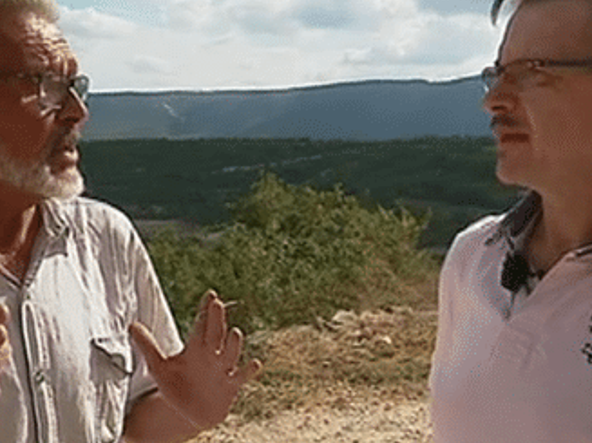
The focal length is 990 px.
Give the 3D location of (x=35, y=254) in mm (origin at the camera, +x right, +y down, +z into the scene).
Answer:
(-474, 59, 1780)

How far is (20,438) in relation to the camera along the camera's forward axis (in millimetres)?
1636

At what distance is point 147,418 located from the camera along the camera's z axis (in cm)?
198

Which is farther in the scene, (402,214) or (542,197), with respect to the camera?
(402,214)

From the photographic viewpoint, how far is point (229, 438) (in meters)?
6.53

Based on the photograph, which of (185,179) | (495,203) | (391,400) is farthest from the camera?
(185,179)

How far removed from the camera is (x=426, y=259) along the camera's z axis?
12.8 m

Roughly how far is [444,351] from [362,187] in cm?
4128

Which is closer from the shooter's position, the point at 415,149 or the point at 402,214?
the point at 402,214

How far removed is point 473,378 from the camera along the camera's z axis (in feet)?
5.45

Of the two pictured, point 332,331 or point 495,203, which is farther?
point 495,203

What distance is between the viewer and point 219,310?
191 centimetres

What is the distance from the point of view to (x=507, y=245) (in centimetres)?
183

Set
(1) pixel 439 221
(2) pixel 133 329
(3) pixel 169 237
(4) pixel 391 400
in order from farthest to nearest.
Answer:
(1) pixel 439 221
(3) pixel 169 237
(4) pixel 391 400
(2) pixel 133 329

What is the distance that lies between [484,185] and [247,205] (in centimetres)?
2783

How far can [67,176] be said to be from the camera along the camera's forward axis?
1800mm

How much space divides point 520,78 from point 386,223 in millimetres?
11298

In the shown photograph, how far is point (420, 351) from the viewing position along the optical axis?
28.7 feet

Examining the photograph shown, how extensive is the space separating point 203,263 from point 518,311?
30.4 feet

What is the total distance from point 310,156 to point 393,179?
13.8m

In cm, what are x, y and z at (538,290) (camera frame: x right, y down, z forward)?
(39, 11, 164)

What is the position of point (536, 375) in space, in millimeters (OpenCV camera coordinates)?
(371, 239, 1558)

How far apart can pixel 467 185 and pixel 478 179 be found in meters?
1.00
